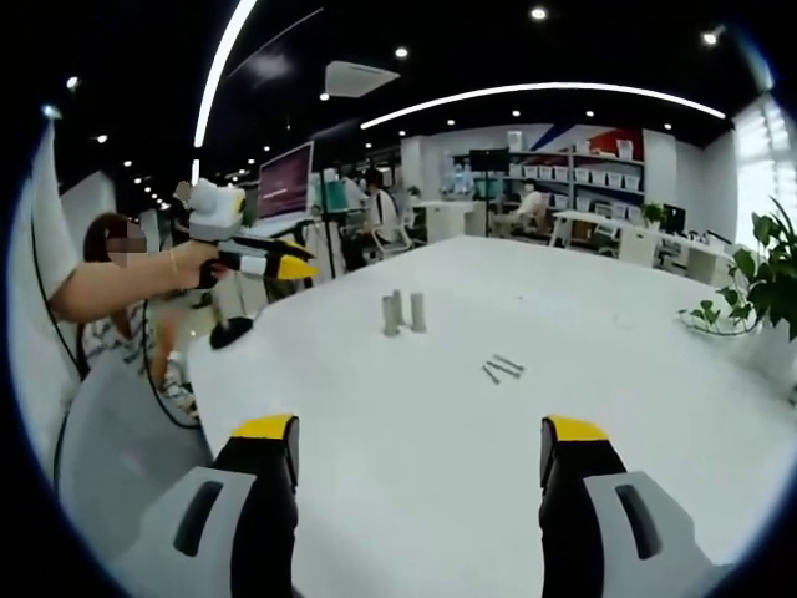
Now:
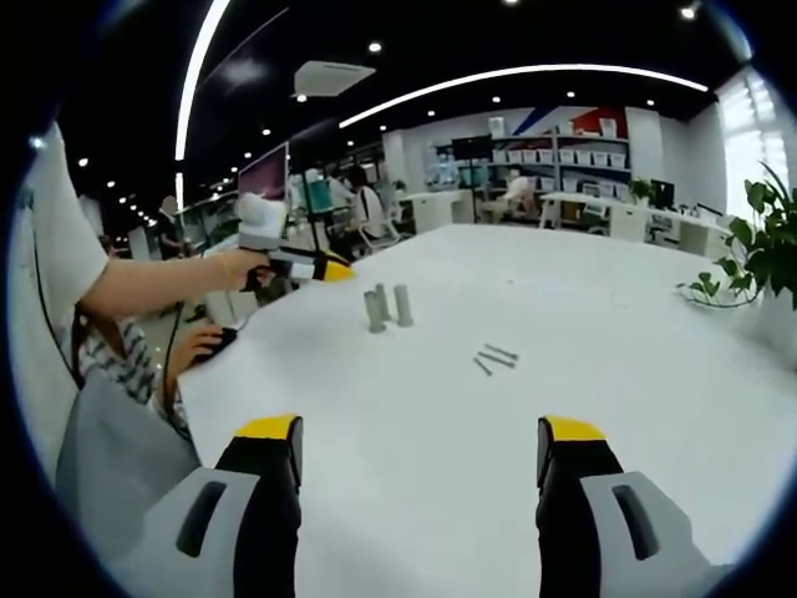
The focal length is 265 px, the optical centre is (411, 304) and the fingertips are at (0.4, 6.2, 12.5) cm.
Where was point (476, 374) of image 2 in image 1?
[484, 383]
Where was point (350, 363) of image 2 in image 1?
[363, 363]
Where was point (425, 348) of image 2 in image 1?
[436, 354]
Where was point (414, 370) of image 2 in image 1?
[425, 374]
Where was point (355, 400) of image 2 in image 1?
[366, 399]
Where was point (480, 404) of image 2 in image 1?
[486, 410]
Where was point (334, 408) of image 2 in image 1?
[344, 405]
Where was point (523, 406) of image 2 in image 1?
[526, 417]
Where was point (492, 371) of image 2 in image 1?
[499, 380]
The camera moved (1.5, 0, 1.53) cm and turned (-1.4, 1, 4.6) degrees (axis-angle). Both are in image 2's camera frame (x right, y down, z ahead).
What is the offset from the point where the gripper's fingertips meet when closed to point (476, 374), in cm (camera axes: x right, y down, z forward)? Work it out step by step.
Same point in image 1: (484, 383)
Lens distortion: small
With the camera's turn undone = (484, 383) rotated by (1.4, -1, -4.6) degrees = (484, 370)
Disparity in x = 484 - 476 = 8 px, too small to triangulate
Depth ≈ 29.5 cm
Right of the camera ≈ 7.6 cm
Down from the camera ≈ 8.2 cm
From the fingertips = (right, down, depth) - fingertips = (7.6, 8.2, 29.5) - (0.4, 6.2, 12.5) = (7.2, 2.0, 17.0) cm
Would closing now pinch that exact spot? no
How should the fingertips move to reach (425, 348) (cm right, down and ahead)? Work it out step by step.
Same point in image 1: (436, 354)
Lens distortion: small
With the camera's turn undone = (436, 354) rotated by (1.4, -1, -4.6) degrees = (435, 345)
Disparity in x = 435 - 425 = 10 px
Pixels from centre = 435 - 411 = 24 px
Depth = (focal length × move right - pixels from centre × move ahead) / disparity = (265 × 1.5 - 24 × 1.53) / 10 = (397.5 - 36.72) / 10 = 360.78 / 10 = 36.1 cm
Right of the camera = (x - centre x) × depth / focal length = (425 - 411) × 36.1 / 265 = 1.9 cm
Down from the camera = (y - centre y) × depth / focal length = (348 - 304) × 36.1 / 265 = 6.0 cm
From the fingertips = (right, down, depth) - fingertips = (1.9, 6.0, 36.1) - (0.4, 6.2, 12.5) = (1.5, -0.2, 23.6) cm
Would closing now pinch that exact spot? no
